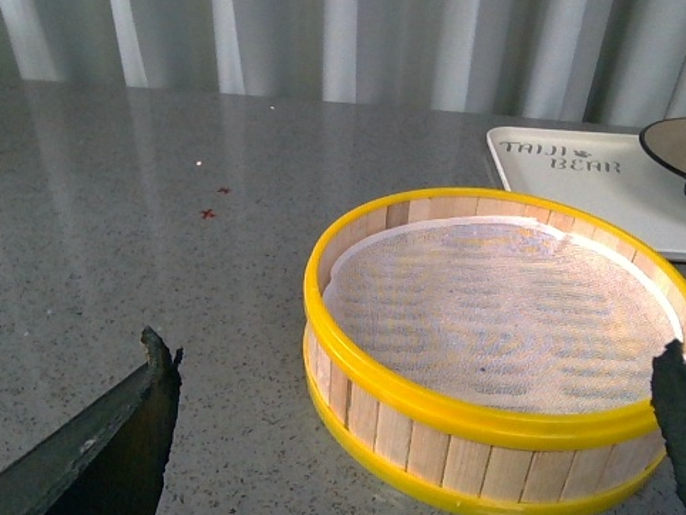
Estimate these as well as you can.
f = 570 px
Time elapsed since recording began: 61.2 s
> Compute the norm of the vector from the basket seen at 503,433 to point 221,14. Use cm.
Approximately 65.4 centimeters.
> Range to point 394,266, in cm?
Approximately 38.1 centimeters.
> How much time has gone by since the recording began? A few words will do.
61.2 seconds
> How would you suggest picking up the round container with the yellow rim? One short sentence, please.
Grip it gently by its rim and keep it level as you lift.
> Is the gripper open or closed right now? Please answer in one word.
Open
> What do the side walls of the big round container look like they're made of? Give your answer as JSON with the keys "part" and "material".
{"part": "side walls", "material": "wood"}
